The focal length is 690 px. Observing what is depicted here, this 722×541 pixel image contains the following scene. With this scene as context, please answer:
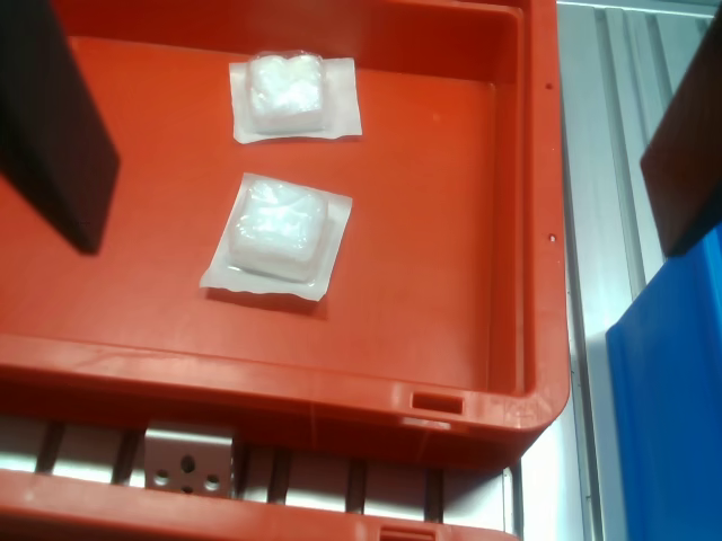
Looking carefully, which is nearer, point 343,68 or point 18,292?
point 18,292

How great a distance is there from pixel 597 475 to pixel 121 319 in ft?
0.883

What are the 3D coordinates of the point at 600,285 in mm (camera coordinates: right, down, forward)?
(143, 13, 415)

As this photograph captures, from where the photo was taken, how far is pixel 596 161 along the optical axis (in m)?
0.465

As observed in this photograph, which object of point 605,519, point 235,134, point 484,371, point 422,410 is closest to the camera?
point 422,410

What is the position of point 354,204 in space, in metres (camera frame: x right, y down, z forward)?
(-0.004, -0.037, 0.436)

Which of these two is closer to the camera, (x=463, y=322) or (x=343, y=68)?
(x=463, y=322)

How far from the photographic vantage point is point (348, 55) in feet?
1.607

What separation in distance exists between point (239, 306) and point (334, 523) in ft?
0.529

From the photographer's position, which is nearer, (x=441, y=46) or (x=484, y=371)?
(x=484, y=371)

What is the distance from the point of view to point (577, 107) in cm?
49.0

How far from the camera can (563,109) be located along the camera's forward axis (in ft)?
1.601

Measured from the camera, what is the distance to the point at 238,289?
39.3cm

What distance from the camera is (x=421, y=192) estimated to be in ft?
1.453

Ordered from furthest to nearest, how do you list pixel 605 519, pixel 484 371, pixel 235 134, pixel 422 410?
pixel 235 134 > pixel 484 371 > pixel 605 519 > pixel 422 410

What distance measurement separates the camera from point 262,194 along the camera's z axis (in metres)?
0.403

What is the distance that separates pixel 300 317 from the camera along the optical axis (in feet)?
1.294

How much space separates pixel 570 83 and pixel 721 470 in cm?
31.5

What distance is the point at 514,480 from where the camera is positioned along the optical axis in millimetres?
354

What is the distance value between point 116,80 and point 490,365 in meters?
0.319

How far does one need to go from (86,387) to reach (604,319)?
0.922ft

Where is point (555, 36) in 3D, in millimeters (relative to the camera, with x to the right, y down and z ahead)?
(115, -135, 412)

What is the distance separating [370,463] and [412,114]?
0.242 meters
